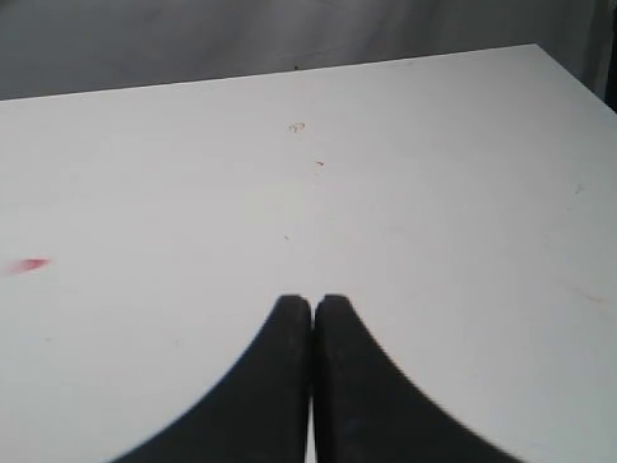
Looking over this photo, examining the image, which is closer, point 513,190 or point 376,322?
point 376,322

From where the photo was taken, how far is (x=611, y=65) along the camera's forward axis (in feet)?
3.100

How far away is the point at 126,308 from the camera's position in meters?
0.391

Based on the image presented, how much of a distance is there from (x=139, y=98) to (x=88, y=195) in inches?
7.01

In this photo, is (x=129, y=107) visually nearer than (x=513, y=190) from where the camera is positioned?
No

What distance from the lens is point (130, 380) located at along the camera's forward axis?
34.6 centimetres

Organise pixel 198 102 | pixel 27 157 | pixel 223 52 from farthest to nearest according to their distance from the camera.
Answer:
1. pixel 223 52
2. pixel 198 102
3. pixel 27 157

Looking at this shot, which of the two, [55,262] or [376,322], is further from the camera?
[55,262]

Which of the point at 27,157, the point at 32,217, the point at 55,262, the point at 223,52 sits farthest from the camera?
the point at 223,52

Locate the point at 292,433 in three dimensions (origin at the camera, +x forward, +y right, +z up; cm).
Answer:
(7.2, -0.2, -2.2)

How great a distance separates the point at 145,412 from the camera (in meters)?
0.329

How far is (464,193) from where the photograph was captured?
46.7 cm

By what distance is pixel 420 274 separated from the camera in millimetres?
398

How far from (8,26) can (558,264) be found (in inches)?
31.96

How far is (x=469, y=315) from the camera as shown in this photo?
368 mm

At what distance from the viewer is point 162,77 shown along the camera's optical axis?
3.156 feet

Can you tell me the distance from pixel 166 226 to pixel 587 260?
0.285 meters

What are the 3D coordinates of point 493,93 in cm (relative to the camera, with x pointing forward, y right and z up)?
(59.5, 17.6, 13.1)

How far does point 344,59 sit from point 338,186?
0.565 metres

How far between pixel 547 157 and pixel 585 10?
2.086 feet

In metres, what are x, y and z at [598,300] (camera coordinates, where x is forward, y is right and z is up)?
(0.371, 0.168, -0.040)

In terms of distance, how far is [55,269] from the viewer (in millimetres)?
425

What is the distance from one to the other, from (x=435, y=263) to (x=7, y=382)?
260mm
